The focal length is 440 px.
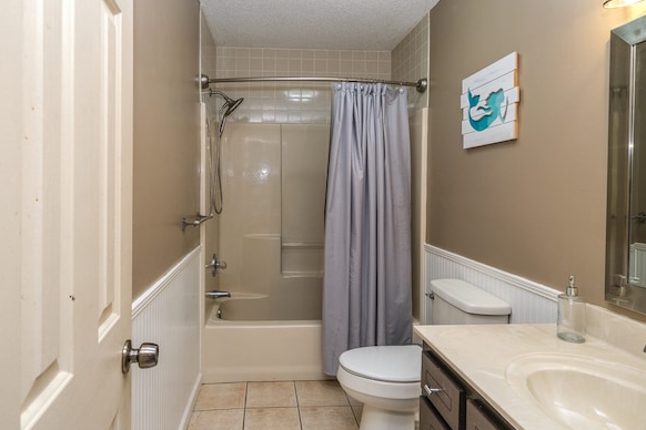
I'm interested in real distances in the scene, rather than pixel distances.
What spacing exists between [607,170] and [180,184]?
1680 mm

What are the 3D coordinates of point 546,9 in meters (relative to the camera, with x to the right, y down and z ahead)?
(0.76, -0.70, 1.47)

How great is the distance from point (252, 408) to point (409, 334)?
3.29 feet

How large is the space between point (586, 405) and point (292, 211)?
2.58 m

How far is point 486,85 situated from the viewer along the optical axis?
1.84 meters

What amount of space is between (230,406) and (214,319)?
0.61 metres

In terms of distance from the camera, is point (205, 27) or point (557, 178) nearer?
point (557, 178)

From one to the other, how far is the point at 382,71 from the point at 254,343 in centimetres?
218

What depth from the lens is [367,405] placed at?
6.20ft

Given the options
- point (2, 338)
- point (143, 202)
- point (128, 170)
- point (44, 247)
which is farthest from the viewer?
point (143, 202)

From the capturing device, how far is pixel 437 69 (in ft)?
7.99

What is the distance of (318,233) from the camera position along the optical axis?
343 cm

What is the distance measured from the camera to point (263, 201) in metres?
3.35

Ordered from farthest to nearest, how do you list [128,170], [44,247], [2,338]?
1. [128,170]
2. [44,247]
3. [2,338]

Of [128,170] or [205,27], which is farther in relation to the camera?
[205,27]

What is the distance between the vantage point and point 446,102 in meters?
2.31

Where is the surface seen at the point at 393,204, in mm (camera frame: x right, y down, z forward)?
(422, -63, 2605)

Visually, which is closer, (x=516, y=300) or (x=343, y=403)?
(x=516, y=300)

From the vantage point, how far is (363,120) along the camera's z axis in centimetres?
260

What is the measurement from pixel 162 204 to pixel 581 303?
4.76 feet

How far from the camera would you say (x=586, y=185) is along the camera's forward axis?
4.22ft

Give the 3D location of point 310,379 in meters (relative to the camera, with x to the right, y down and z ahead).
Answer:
(-0.08, 1.05, 2.79)

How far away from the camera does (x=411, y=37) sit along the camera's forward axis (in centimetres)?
289
